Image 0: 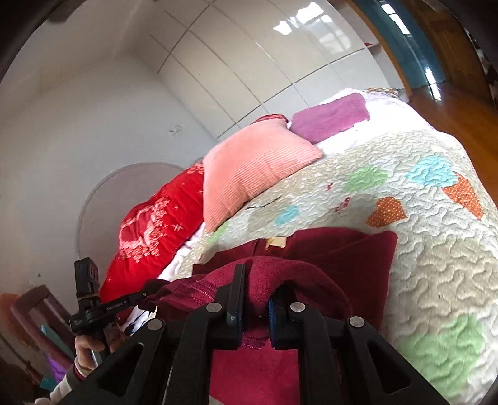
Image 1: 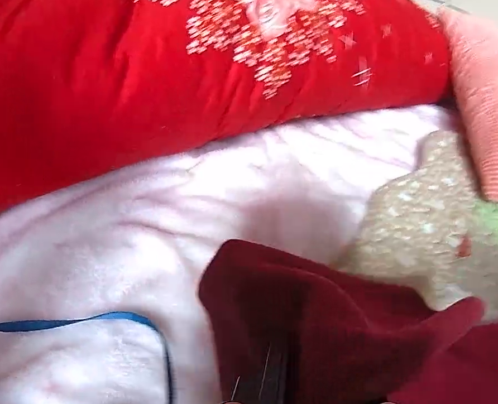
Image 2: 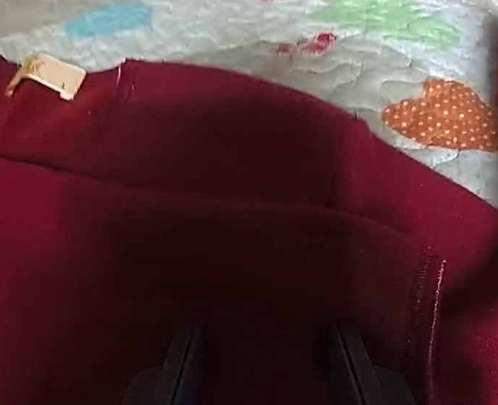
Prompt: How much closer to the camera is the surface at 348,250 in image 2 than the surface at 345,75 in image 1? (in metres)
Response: 0.21 metres.

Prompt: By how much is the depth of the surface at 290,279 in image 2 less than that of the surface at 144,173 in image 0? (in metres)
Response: 1.51 metres.

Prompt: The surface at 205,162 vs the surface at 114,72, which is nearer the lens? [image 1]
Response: The surface at 114,72.

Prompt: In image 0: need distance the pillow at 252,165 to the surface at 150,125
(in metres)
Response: 1.90 metres.

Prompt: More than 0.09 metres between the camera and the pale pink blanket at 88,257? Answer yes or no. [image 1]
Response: Yes.

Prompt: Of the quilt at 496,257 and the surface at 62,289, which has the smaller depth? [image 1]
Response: The surface at 62,289.

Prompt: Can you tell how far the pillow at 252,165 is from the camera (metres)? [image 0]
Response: 0.51 metres.

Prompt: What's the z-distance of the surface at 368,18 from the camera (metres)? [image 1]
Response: 0.35 metres.

